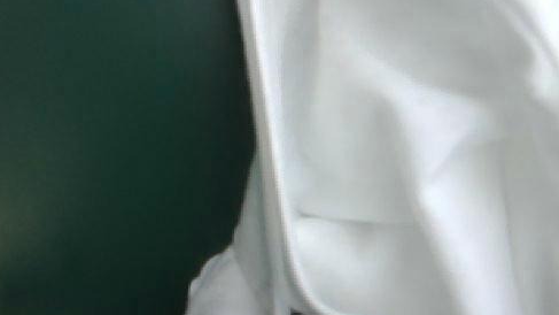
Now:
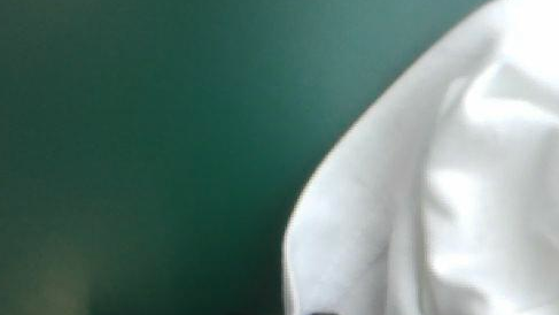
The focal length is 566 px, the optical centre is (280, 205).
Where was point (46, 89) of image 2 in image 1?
out of view
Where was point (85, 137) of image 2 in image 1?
out of view
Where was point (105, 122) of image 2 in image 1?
out of view
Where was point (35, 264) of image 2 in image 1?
out of view
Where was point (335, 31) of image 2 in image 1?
out of view
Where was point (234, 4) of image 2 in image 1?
out of view
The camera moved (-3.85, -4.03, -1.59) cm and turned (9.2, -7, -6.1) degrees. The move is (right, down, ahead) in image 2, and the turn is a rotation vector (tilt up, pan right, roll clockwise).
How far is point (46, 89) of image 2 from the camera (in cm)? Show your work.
Match in image 1: out of view, so can't triangulate
Estimated depth ≈ 12.4 cm
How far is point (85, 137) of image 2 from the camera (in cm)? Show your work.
Match in image 1: out of view, so can't triangulate
Estimated depth ≈ 12.4 cm
